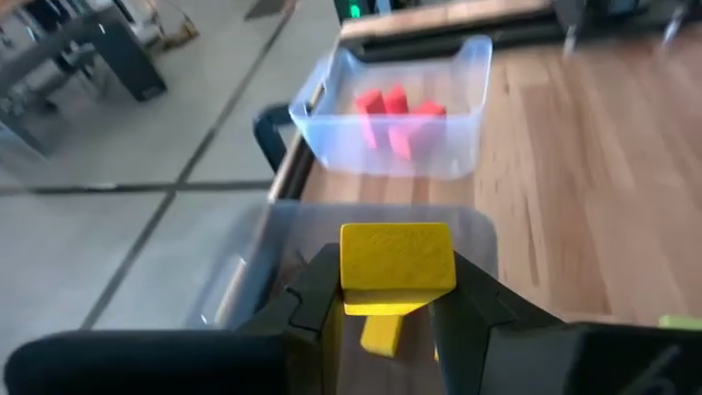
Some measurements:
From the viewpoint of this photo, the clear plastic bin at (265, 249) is 31.1 centimeters away.
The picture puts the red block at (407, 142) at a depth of 34.2 centimeters.
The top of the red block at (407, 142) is 7.4 centimeters above the table.
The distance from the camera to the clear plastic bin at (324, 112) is 42.6 centimeters.
